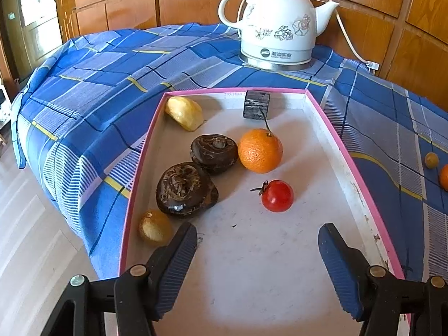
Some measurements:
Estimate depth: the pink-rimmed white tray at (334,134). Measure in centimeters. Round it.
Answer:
Its depth is about 22 centimeters.
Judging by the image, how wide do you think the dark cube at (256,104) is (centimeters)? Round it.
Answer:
Just about 3 centimeters.
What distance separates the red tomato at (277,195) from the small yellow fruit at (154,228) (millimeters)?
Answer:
That's roughly 95 millimeters.
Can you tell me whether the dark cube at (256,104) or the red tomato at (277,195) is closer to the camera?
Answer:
The red tomato is closer.
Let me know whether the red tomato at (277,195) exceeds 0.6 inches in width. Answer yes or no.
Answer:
Yes
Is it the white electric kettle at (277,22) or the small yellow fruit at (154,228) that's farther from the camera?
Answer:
That's the white electric kettle.
